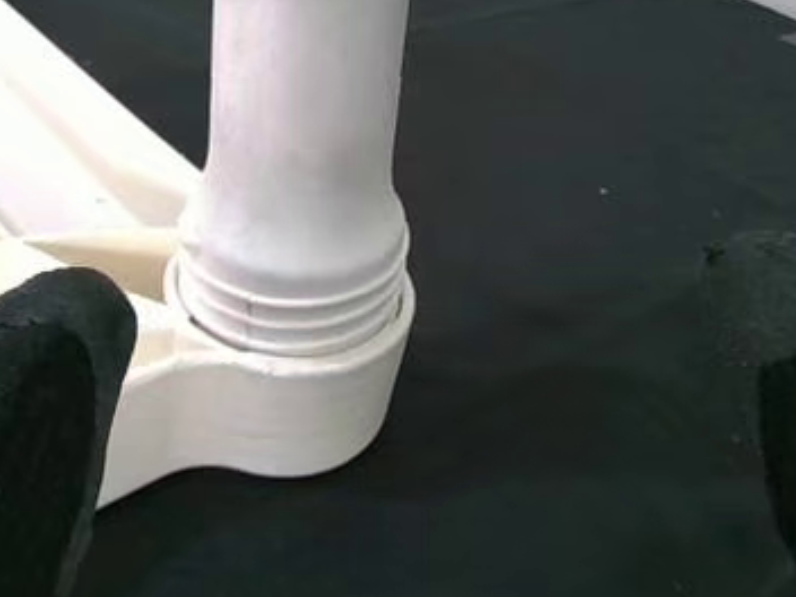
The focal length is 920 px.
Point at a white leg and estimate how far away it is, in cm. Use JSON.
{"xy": [295, 231], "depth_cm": 18.3}
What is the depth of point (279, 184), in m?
0.179
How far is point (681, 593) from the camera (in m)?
0.195
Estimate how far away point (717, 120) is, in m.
0.400
